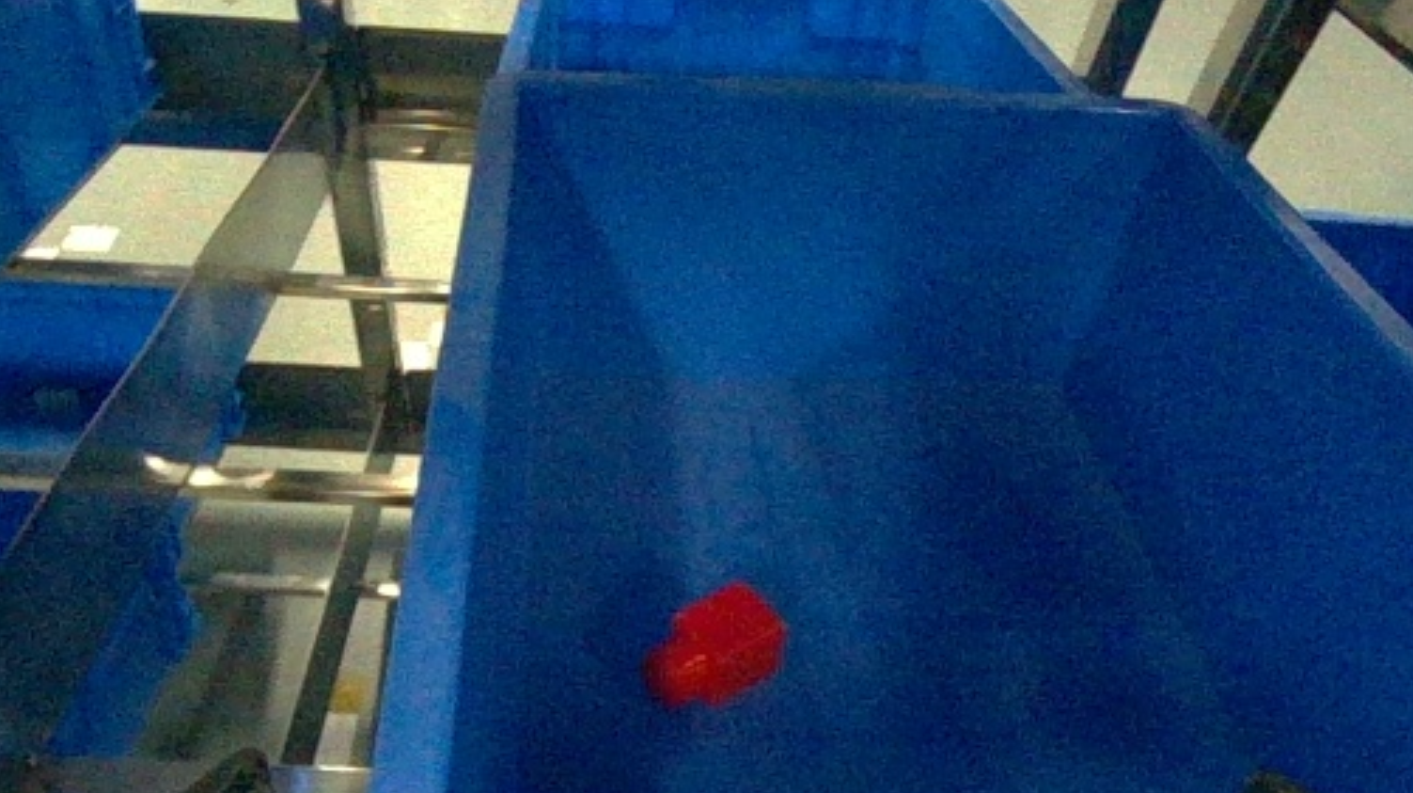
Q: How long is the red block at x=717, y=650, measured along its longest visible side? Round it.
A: Around 0.06 meters.
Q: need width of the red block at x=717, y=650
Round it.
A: Around 0.04 meters.
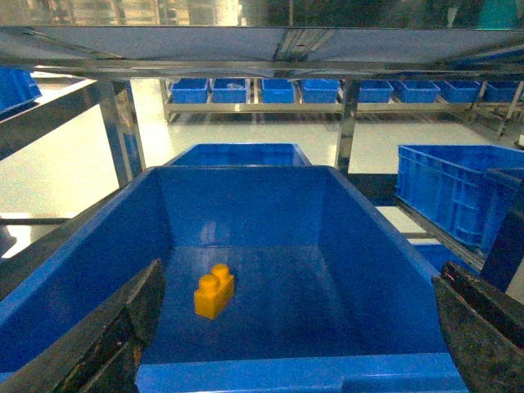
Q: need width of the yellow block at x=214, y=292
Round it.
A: Around 0.08 meters.
